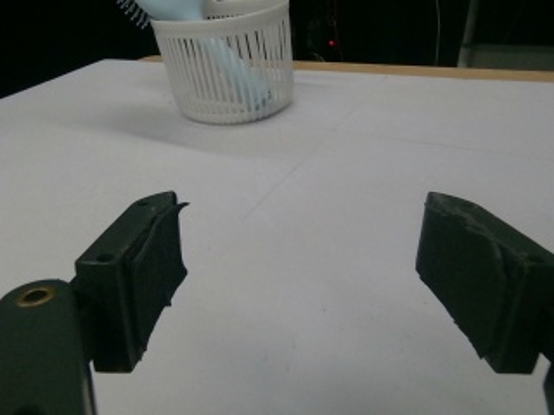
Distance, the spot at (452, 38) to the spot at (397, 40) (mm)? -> 224 mm
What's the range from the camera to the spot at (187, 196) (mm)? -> 263 mm
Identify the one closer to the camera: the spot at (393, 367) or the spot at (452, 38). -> The spot at (393, 367)
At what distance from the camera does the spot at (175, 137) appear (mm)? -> 349 mm
